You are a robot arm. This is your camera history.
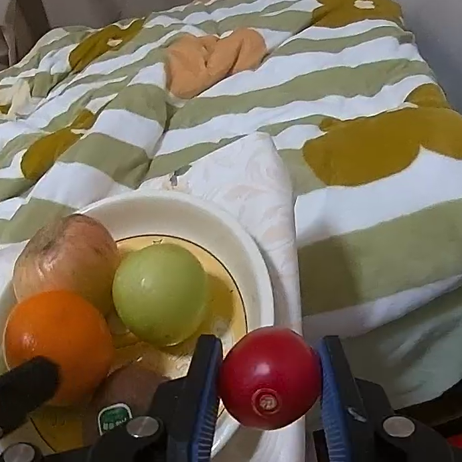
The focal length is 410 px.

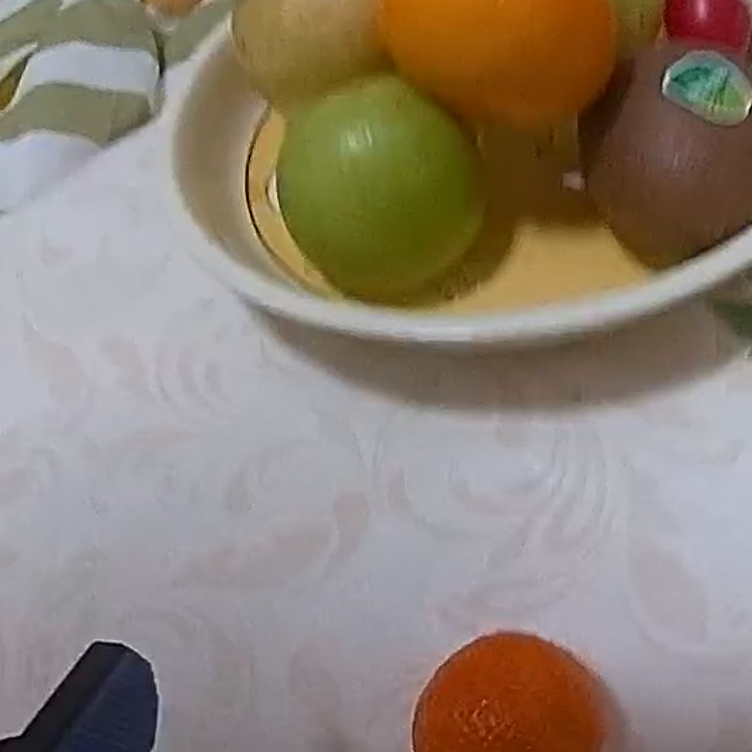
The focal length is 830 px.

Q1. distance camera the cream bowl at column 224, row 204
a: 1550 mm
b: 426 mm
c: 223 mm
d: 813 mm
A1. c

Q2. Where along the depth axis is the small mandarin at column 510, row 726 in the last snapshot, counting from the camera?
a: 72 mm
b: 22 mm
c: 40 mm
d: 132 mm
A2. d

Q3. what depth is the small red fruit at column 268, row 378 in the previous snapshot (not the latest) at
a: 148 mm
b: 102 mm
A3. b

